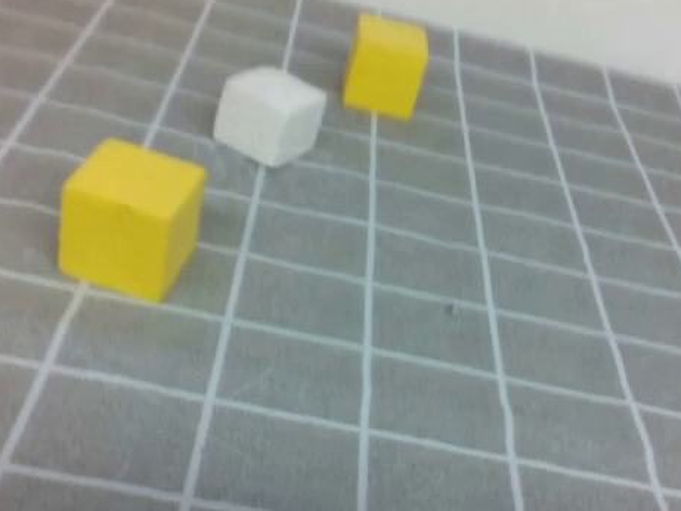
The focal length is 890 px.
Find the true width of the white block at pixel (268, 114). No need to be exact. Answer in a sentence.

The white block at pixel (268, 114) is approximately 5 centimetres in width.

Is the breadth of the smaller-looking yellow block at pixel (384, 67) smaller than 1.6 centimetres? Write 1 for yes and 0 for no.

0

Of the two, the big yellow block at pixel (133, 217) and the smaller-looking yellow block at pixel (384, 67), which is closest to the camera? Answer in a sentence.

Looking at the big yellow block at pixel (133, 217) and the smaller-looking yellow block at pixel (384, 67), what sits nearer the lens is the big yellow block.

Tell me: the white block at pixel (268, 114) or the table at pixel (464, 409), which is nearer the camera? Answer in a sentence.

In the comparison between the white block at pixel (268, 114) and the table, the closer to the camera is the table.

